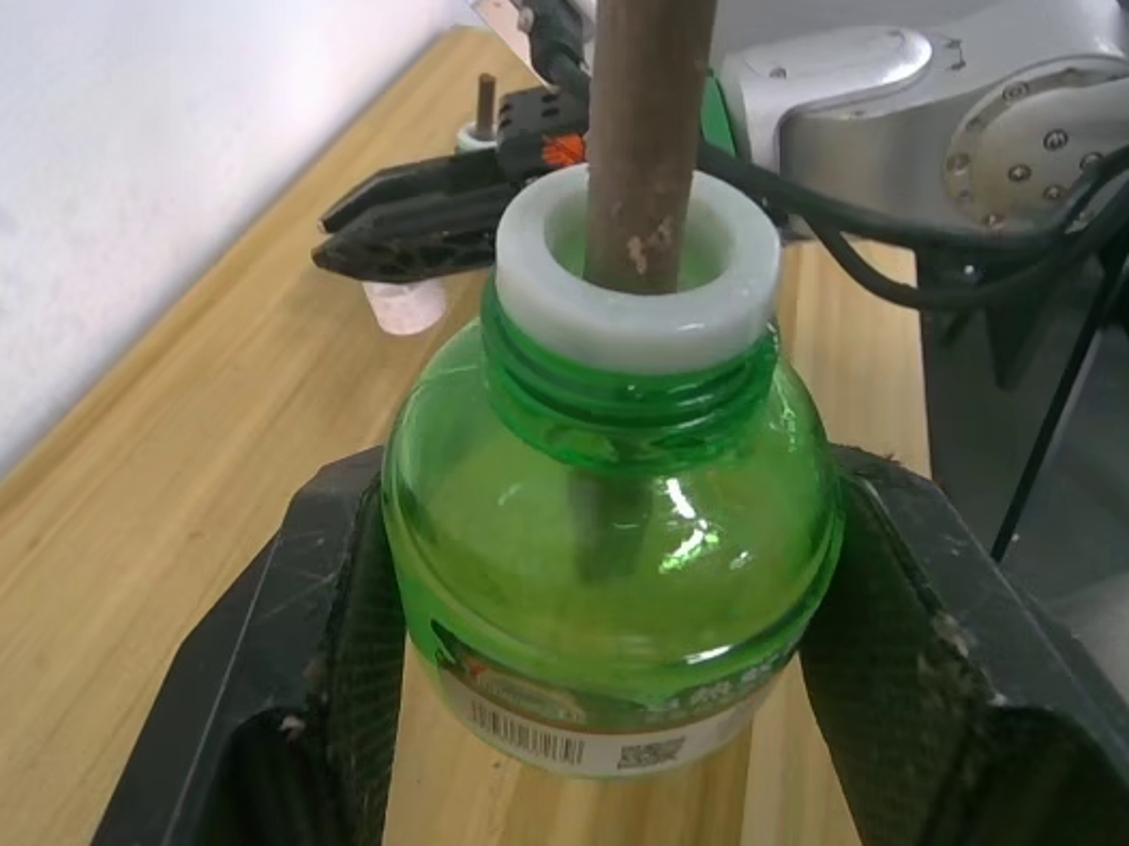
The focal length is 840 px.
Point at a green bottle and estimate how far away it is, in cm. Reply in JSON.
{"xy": [615, 508], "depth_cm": 6.4}
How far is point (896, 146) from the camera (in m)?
0.219
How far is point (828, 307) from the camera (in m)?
0.356
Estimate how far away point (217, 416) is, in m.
0.301
